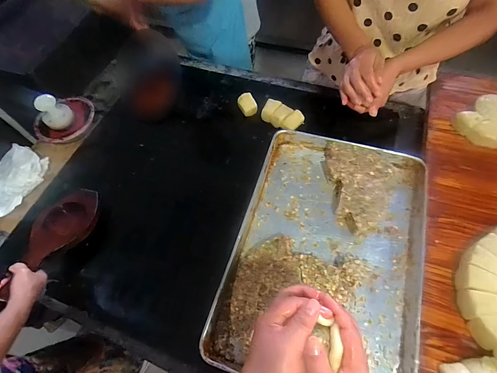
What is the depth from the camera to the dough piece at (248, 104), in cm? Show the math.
Edges: (241, 94), (254, 114)
Physical size across the line of sight: about 7.9 cm
Size in pixels = sqrt((254 - 241)^2 + (114 - 94)^2) = 24 px
Focal length: about 280 px
Depth = focal length * physical size / size in pixels = 280 * 7.9 / 24 = 92.2 cm
